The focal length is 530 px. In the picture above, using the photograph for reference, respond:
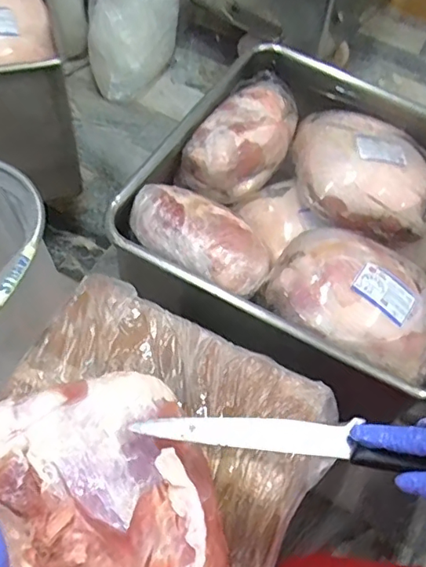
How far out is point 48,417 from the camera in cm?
51.8

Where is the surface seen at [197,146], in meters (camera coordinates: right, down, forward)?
(-0.031, -0.273, 1.052)

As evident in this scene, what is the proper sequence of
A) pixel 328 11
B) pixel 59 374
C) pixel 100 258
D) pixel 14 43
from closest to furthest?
pixel 59 374 < pixel 14 43 < pixel 100 258 < pixel 328 11

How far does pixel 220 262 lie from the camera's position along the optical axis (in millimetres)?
898

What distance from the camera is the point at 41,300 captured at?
0.947m

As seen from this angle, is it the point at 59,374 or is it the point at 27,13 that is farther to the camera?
the point at 27,13

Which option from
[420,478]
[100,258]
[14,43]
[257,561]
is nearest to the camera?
[420,478]

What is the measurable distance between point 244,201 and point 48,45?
23.77 inches

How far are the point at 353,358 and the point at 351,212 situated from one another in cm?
32.0

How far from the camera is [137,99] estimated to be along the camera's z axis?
6.352ft

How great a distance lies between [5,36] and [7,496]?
102.9 centimetres

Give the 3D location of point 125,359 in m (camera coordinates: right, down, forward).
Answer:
(-0.121, 0.106, 0.747)

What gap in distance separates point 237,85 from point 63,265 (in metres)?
0.779

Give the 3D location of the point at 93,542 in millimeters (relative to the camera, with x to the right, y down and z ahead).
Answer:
(-107, 232, 486)

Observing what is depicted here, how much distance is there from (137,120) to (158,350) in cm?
139.0

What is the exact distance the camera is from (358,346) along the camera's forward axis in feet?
2.899

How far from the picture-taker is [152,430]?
1.655 feet

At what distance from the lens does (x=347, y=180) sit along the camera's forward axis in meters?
1.029

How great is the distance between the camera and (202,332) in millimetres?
778

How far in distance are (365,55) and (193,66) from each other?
0.748 m

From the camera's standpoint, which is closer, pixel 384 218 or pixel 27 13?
pixel 384 218

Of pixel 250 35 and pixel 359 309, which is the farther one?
pixel 250 35

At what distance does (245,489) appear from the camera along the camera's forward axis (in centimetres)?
66.9
